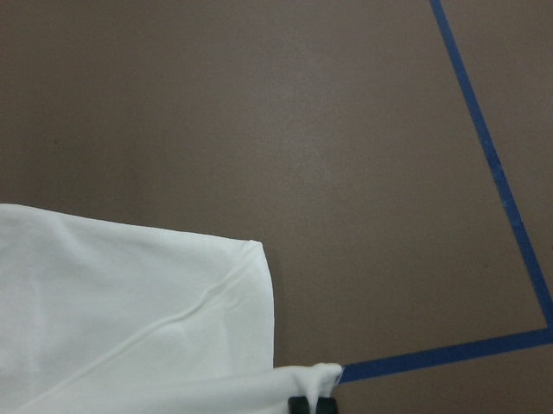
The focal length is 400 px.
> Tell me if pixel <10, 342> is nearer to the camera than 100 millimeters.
no
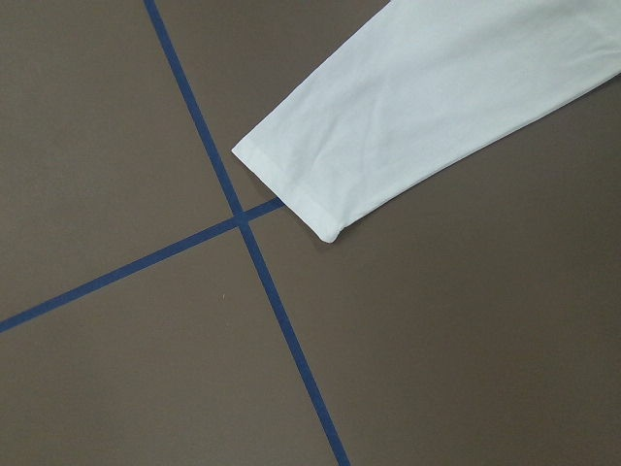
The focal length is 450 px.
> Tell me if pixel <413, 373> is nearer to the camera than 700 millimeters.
yes
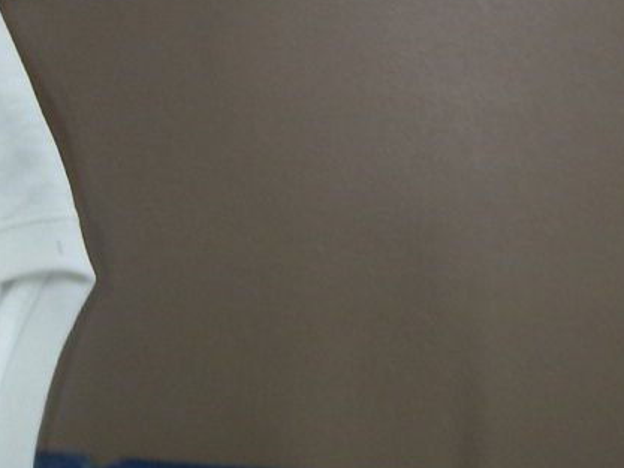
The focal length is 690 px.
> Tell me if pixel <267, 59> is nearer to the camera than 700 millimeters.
yes
